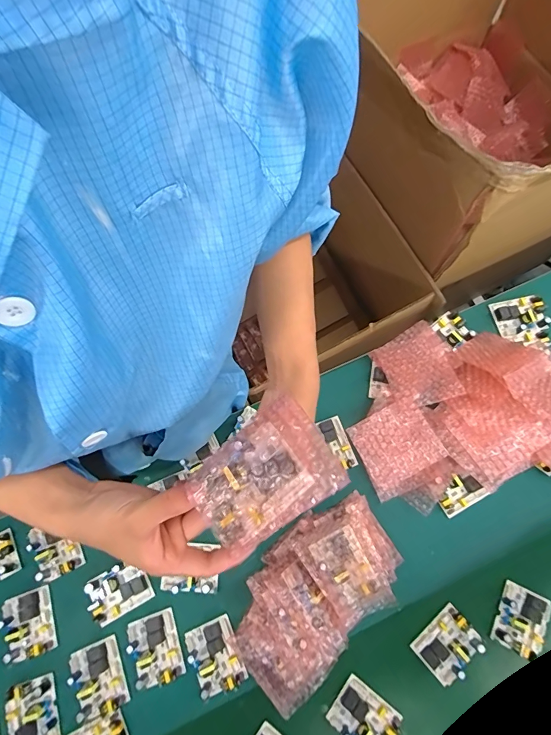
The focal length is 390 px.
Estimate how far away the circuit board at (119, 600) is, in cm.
54.5
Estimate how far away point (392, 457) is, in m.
0.570
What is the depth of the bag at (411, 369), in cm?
61.5
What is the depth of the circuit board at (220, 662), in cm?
52.0
